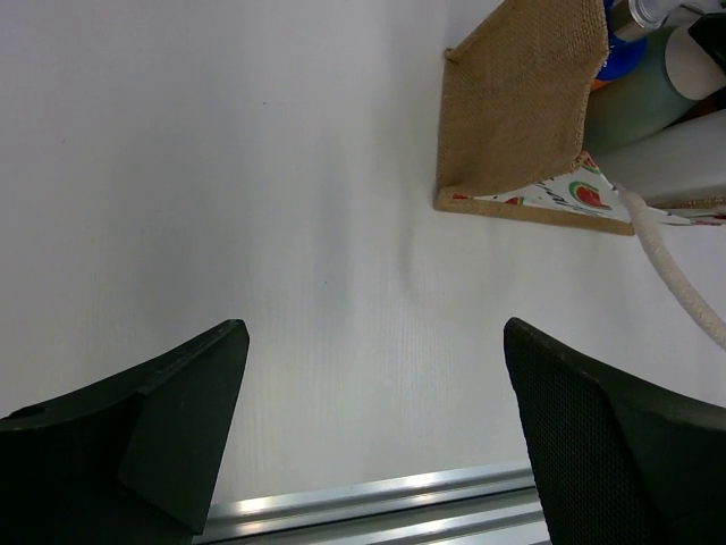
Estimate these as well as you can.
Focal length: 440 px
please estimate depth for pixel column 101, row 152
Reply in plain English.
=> From where the picture was taken, pixel column 101, row 152 is about 30.2 cm away.
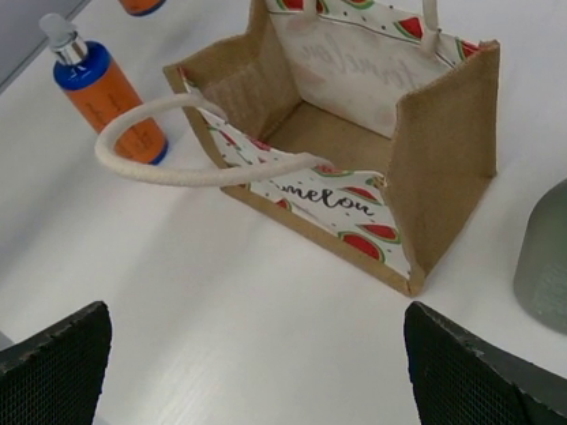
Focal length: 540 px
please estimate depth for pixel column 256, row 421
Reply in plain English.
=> From where the picture was taken, pixel column 256, row 421 is about 40.5 cm away.
